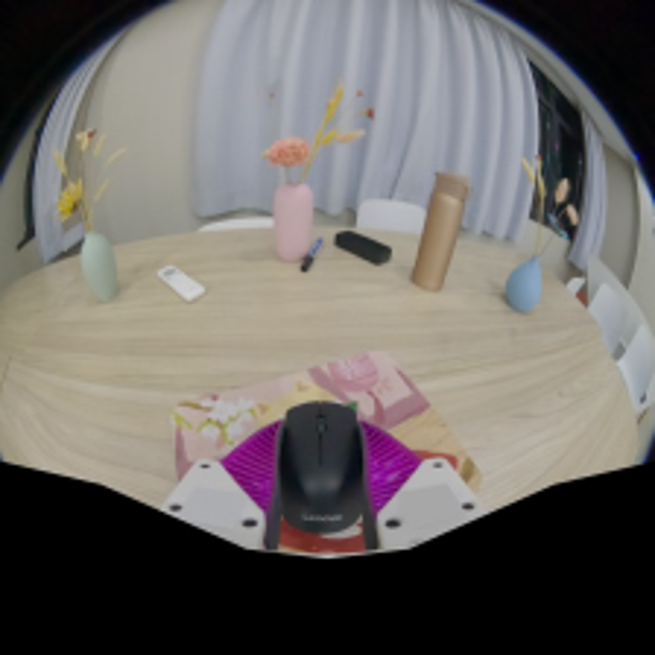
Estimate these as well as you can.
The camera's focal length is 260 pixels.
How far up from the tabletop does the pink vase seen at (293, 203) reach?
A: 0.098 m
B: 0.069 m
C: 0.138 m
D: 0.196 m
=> C: 0.138 m
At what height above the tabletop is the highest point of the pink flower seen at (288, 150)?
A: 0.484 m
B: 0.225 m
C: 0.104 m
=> B: 0.225 m
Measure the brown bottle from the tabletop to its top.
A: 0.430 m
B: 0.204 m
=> B: 0.204 m
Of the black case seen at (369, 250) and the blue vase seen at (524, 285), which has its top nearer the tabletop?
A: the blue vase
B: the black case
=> B: the black case
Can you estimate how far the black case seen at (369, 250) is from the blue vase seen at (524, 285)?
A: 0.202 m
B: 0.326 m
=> B: 0.326 m
